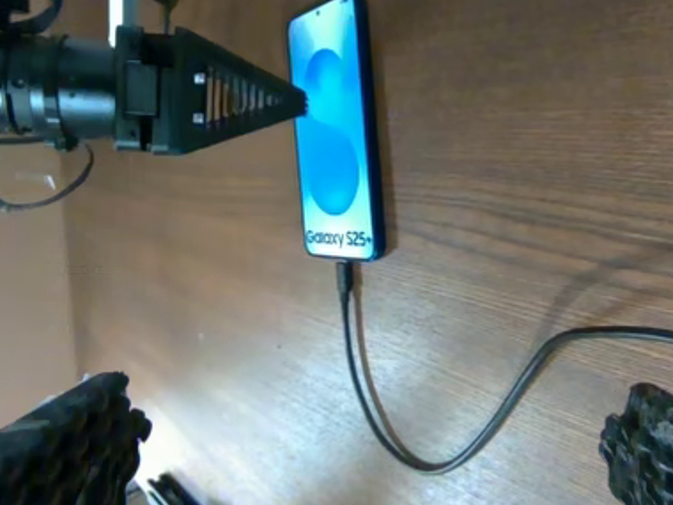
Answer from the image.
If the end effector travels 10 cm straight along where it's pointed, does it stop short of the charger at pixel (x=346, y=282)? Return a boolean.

True

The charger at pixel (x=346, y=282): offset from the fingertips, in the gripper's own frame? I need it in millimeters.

It's 24 mm left, 131 mm down and 240 mm forward in the gripper's frame.

